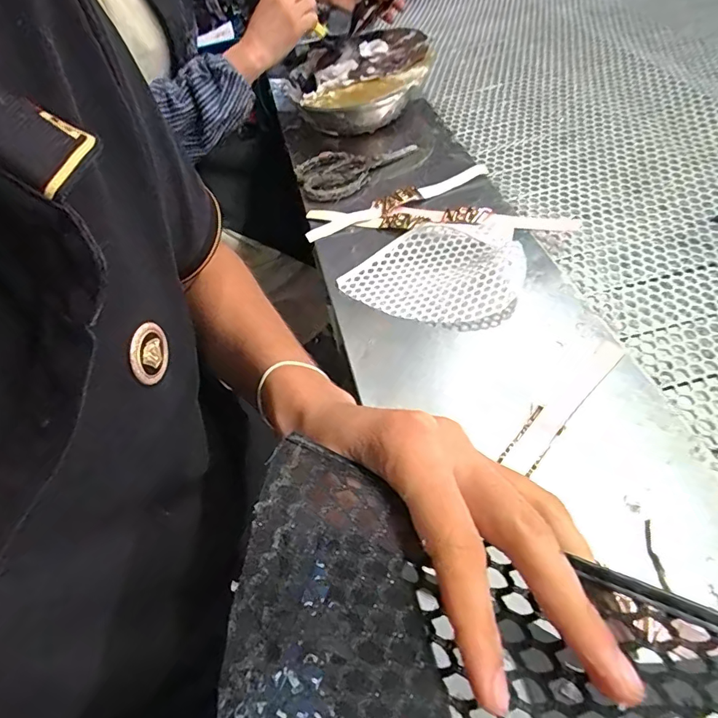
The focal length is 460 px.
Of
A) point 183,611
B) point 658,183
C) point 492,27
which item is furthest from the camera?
point 492,27

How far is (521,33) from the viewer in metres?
1.000

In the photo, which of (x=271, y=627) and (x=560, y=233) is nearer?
(x=271, y=627)

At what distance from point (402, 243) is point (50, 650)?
0.468 m

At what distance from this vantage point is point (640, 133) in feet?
2.313

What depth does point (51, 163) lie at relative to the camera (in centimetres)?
12.6

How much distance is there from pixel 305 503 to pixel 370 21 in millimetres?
837

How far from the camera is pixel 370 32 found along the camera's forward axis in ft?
2.487

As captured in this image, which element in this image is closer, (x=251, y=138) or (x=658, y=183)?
(x=658, y=183)

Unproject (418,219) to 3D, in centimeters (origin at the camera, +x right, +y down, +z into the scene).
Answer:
(7.4, -17.5, 58.3)

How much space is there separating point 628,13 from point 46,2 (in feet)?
3.455

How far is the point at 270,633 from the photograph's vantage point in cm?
14.9

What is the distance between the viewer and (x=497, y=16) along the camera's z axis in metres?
1.060

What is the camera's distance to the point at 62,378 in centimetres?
13.9

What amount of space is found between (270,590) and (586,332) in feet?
1.302

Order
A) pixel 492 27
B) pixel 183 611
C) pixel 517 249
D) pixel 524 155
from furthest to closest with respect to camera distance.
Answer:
pixel 492 27, pixel 524 155, pixel 517 249, pixel 183 611

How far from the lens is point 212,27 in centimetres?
104.1

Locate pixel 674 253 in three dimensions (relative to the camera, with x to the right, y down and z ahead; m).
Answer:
(0.360, -0.121, 0.531)

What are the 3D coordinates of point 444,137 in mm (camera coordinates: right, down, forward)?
(130, -339, 710)

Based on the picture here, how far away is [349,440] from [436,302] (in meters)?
0.331

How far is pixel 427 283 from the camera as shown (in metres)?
0.515

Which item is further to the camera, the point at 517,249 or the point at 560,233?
the point at 560,233

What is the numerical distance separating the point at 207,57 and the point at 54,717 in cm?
71.7
